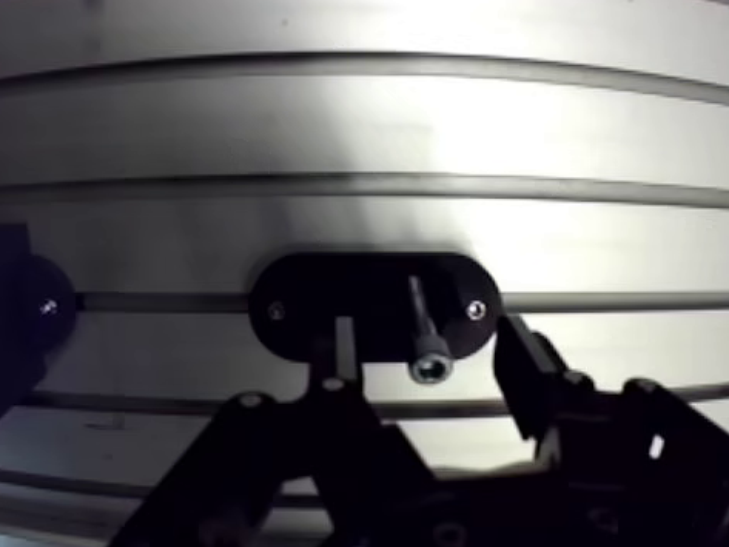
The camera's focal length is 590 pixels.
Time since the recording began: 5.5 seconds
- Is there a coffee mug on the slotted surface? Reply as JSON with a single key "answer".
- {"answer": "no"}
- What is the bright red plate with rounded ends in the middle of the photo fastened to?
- The plate is black, not red; it's on the slotted metal surface.
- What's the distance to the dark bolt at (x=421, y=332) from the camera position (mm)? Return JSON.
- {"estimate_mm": 209}
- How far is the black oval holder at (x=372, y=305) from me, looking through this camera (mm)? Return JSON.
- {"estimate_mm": 237}
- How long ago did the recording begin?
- 5.5 seconds ago
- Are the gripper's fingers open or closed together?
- The gripper's fingers are open, with a gap between them.
